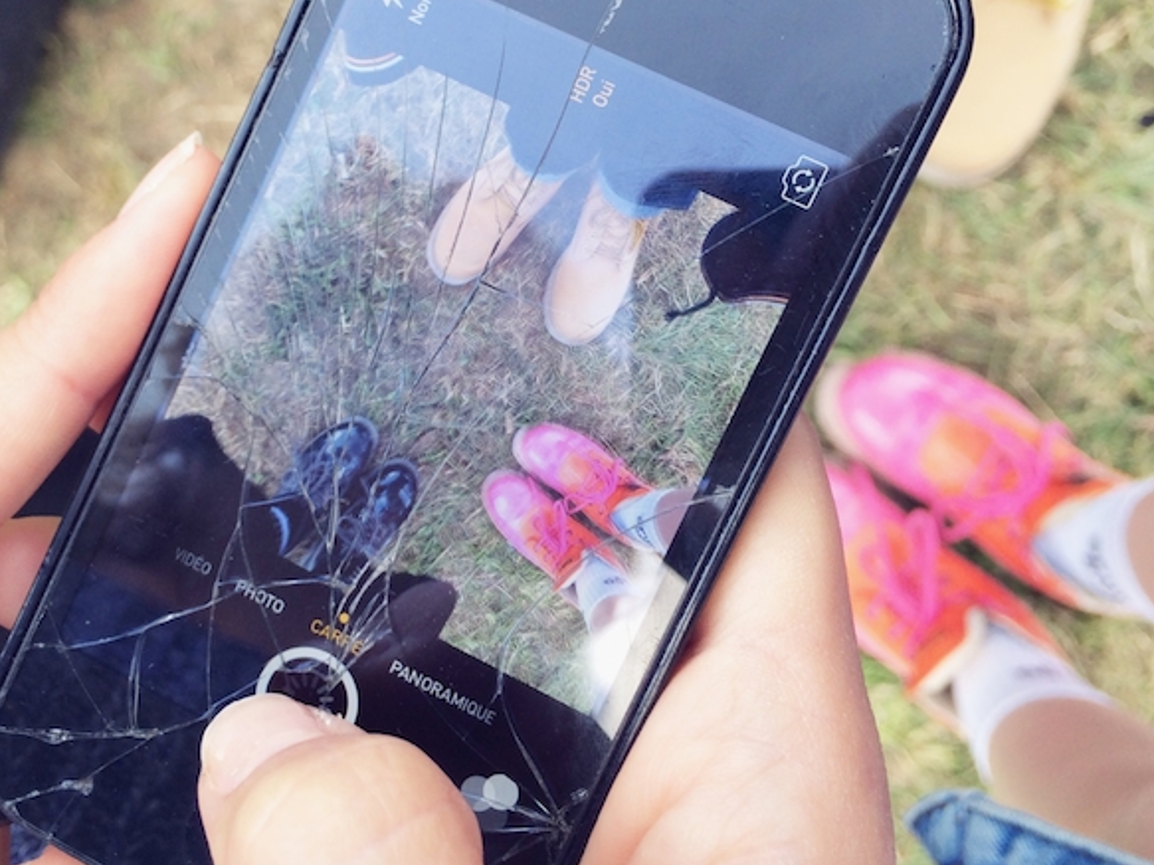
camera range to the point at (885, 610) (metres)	0.908
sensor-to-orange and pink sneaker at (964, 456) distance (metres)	0.898
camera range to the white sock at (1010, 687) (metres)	0.851
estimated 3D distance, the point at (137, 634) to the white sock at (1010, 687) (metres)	0.556
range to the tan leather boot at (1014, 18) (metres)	0.877
